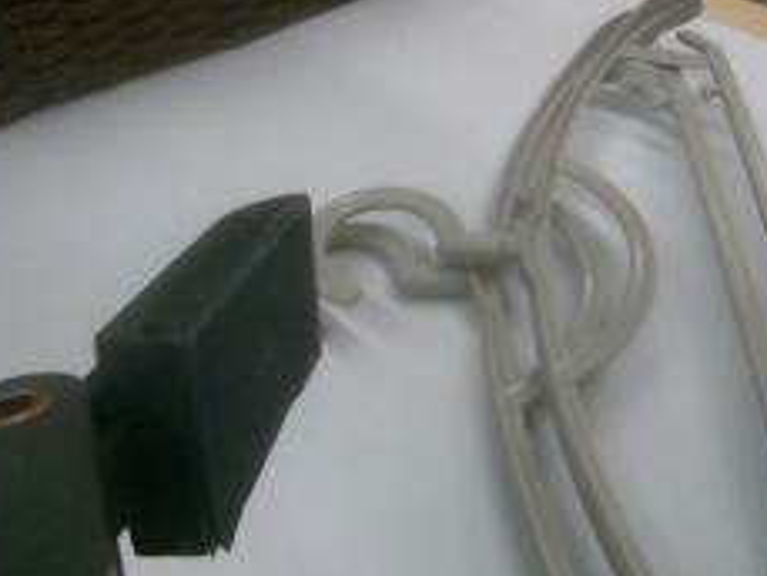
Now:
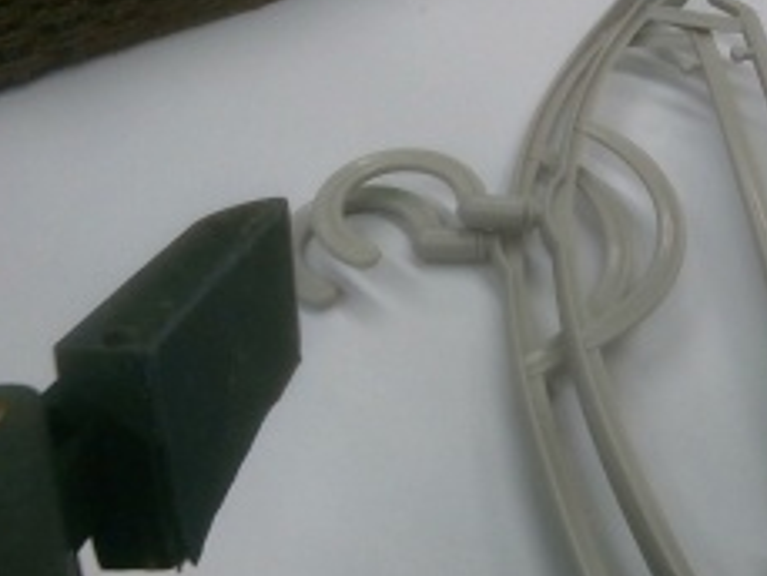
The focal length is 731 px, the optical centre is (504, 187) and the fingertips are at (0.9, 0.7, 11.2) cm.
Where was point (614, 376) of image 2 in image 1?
[589, 408]
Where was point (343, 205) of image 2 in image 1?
[325, 242]
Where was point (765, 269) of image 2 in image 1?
[732, 298]
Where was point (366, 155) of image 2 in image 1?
[348, 193]
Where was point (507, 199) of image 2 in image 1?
[485, 235]
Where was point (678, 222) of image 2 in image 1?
[650, 255]
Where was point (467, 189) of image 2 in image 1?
[446, 226]
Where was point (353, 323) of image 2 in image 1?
[336, 359]
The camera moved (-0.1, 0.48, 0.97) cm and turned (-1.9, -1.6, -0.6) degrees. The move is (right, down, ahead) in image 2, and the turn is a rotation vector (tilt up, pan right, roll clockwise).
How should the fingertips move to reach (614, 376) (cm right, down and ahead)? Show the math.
In image 1: (589, 408)
Lens distortion: small
Corrected for the turn = (589, 408) rotated by (1.9, 1.6, 0.6) degrees = (607, 384)
Disparity in y = 384 - 376 = 8 px, too small to triangulate
Estimated depth ≈ 24.1 cm
Right of the camera = (x - centre x) * depth / focal length = (614 - 504) * 24.1 / 731 = 3.6 cm
Down from the camera = (y - centre y) * depth / focal length = (376 - 187) * 24.1 / 731 = 6.2 cm
Offset = (right, down, depth) - fingertips = (3.6, 6.2, 24.1) - (0.9, 0.7, 11.2) = (2.7, 5.5, 12.9) cm
Between the fingers? no
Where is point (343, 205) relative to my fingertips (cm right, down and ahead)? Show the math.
In image 1: (325, 242)
Lens distortion: small
Corrected for the turn = (325, 242) rotated by (1.9, 1.6, 0.6) degrees = (346, 216)
Disparity in y = 216 - 205 = 11 px
Pixels from centre = 216 - 187 = 29 px
Depth = (focal length * move down - pixels from centre * move ahead) / disparity = (731 * 0.48 - 29 * 0.97) / 11 = (350.88 - 28.13) / 11 = 322.75 / 11 = 29.3 cm
Right of the camera = (x - centre x) * depth / focal length = (343 - 504) * 29.3 / 731 = -6.5 cm
Down from the camera = (y - centre y) * depth / focal length = (205 - 187) * 29.3 / 731 = 0.7 cm
Offset = (right, down, depth) - fingertips = (-6.5, 0.7, 29.3) - (0.9, 0.7, 11.2) = (-7.4, 0.0, 18.1) cm
Between the fingers? no
